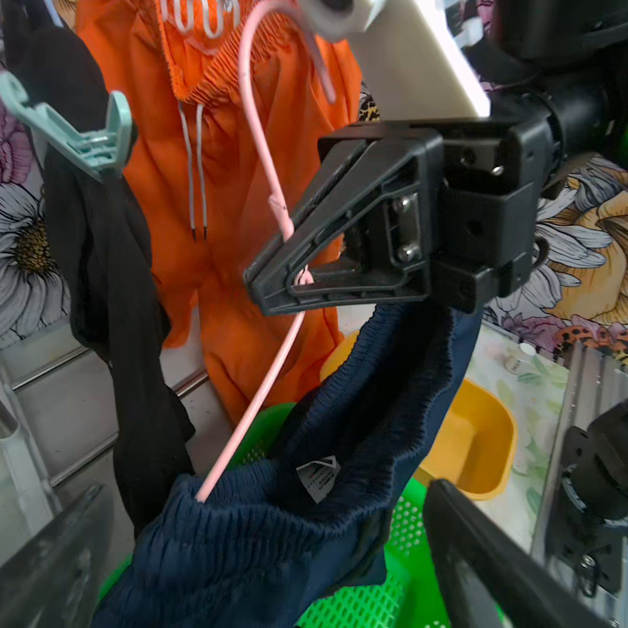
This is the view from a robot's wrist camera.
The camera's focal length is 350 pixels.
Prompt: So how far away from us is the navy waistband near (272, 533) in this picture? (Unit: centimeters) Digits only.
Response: 13.5

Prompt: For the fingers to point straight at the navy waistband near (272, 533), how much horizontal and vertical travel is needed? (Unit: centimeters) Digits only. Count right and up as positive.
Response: (-0.1, -4.6)

